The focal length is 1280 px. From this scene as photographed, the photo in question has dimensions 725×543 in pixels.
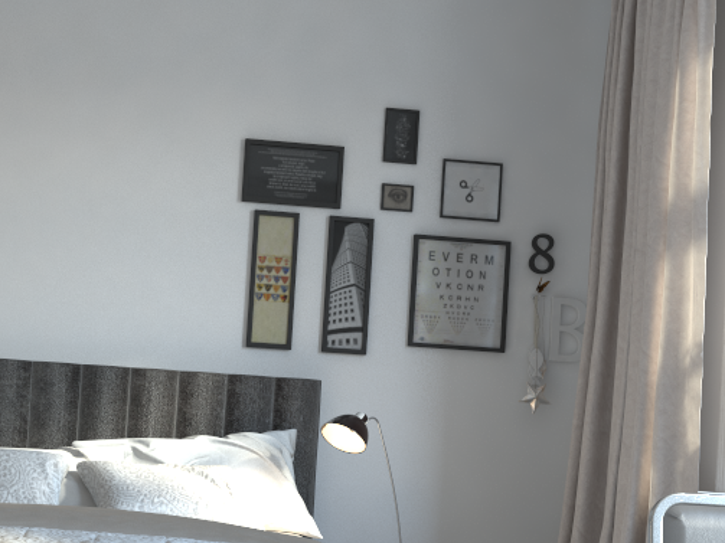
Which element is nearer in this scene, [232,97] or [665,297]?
[665,297]

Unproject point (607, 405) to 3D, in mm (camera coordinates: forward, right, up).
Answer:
(4338, 819, -452)

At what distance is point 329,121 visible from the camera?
15.7 ft

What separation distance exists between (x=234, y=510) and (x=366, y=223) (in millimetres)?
1369

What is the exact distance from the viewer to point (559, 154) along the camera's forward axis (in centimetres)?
492

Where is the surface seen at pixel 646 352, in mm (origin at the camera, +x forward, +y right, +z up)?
(3955, 860, -249)

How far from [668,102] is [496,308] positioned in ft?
3.52

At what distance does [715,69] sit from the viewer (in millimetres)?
4373

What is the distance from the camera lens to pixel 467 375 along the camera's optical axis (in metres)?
4.76

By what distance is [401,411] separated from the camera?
4700mm

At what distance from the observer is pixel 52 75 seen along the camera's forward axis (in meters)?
4.63

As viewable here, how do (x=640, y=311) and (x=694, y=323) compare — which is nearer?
(x=694, y=323)

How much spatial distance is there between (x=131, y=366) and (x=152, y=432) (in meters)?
0.30

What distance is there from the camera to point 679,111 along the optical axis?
13.1 feet

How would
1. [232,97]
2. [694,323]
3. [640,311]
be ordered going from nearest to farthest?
[694,323] < [640,311] < [232,97]

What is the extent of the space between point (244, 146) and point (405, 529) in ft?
5.00

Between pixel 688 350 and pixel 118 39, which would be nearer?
pixel 688 350

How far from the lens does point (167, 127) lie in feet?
15.4

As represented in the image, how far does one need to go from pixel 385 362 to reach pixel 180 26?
144cm

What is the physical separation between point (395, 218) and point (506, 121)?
1.84 feet

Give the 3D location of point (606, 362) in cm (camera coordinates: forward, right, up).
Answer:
(435, 81, -31)

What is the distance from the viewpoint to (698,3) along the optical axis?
3934 mm

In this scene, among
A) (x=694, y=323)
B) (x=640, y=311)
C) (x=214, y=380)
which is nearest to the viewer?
(x=694, y=323)
